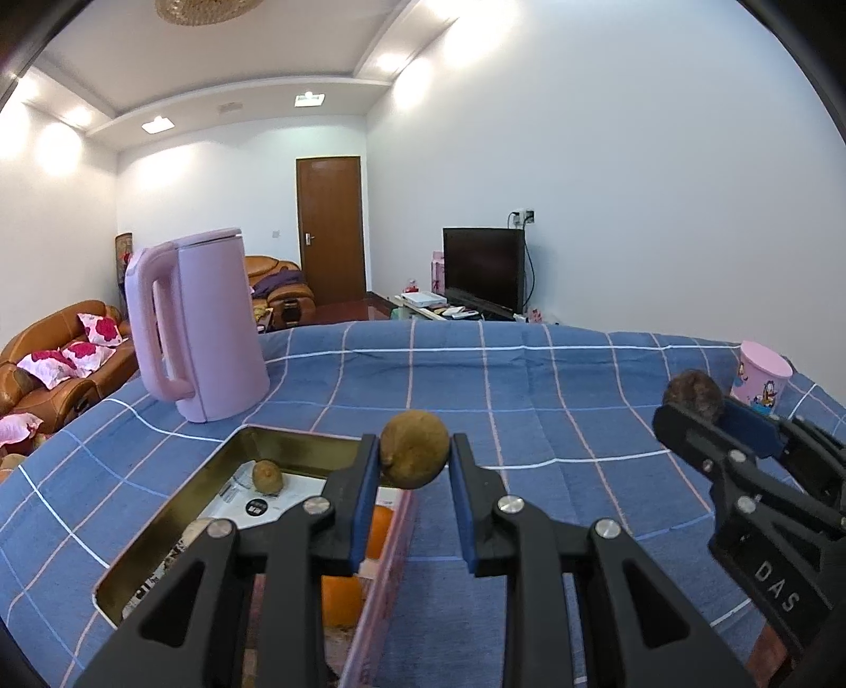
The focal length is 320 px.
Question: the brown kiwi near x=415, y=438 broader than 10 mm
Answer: yes

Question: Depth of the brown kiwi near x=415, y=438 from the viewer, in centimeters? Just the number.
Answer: 10.8

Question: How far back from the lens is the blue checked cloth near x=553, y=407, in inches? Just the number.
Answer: 13.2

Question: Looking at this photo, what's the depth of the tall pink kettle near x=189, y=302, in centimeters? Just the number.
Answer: 27.5

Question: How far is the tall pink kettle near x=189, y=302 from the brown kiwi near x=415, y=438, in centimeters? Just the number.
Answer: 30.2

